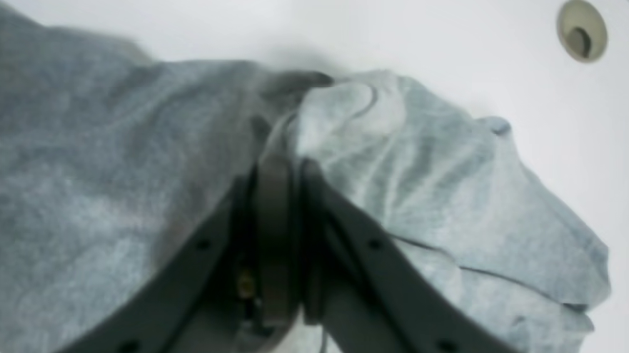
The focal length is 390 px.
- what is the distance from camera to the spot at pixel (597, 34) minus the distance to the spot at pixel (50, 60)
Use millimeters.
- ~197 mm.
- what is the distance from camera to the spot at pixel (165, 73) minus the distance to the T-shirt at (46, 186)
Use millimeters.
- ~36 mm.
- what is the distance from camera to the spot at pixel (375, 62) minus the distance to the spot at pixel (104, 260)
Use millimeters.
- ~99 mm.
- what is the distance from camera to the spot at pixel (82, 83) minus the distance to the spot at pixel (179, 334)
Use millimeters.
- ~182 mm.
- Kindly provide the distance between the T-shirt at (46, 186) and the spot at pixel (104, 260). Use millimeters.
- ~57 mm.
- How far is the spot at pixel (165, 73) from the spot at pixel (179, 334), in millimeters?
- ~240 mm.
